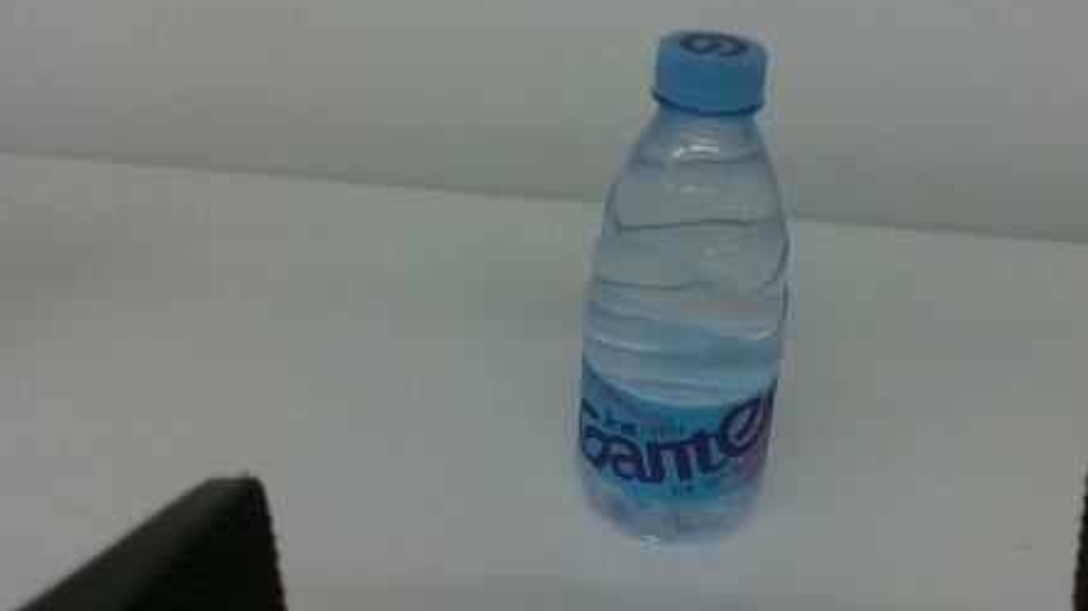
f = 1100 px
- Before I do anything, I need to know how wide the bottle is. Tell me briefly.
- Best guess: 2.4 inches.
